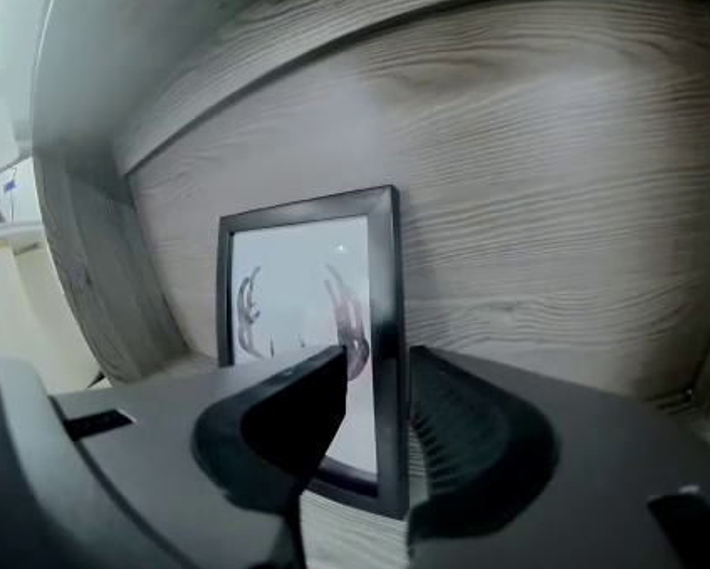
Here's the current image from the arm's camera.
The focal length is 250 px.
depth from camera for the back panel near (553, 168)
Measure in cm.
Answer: Estimated at 9.7 centimeters.
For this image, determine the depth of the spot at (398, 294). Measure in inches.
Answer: 5.3 inches.
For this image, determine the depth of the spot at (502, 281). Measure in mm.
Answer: The spot at (502, 281) sits about 137 millimeters away.
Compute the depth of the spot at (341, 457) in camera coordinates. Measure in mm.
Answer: 157 millimeters from the camera.
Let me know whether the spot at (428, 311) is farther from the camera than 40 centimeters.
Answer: No
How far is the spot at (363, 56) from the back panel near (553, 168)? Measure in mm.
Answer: It comes to 124 millimeters.
